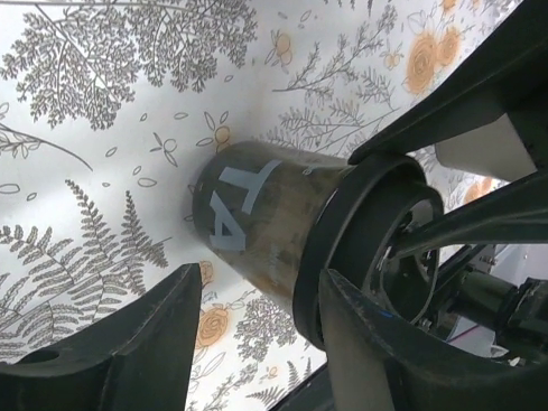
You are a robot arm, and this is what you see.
[request] Which one is closer to the lens, the surface at column 536, row 130 or the surface at column 328, row 2, in this image?
[reply] The surface at column 536, row 130
[request] Which one is closer to the lens, the surface at column 297, row 276 or the surface at column 504, row 124, in this image?
[reply] The surface at column 297, row 276
[request] Which one is closer to the lens, the surface at column 174, row 315 or the surface at column 303, row 245, in this image?
[reply] The surface at column 174, row 315
